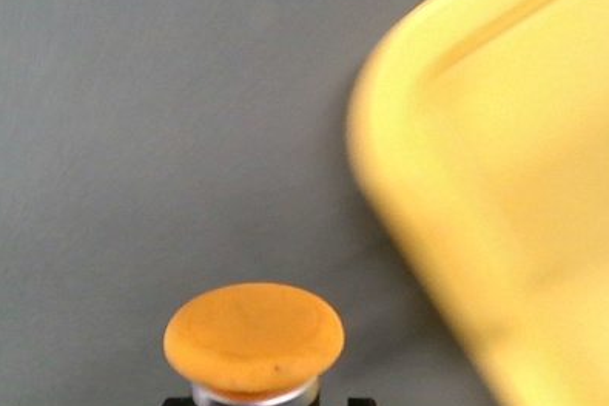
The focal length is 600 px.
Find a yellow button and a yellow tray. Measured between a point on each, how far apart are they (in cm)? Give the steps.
Yellow button: pixel (248, 341), depth: about 12.7 cm
Yellow tray: pixel (566, 125), depth: about 19.2 cm
Difference in the image plane: about 11.3 cm
Depth difference = 19.2 - 12.7 = 6.5 cm
Total distance = sqrt(difference in the image plane^2 + depth difference^2) = sqrt(11.3^2 + 6.5^2) = 13.0 cm
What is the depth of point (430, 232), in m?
0.18
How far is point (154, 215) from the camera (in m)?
0.20
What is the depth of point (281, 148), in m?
0.20
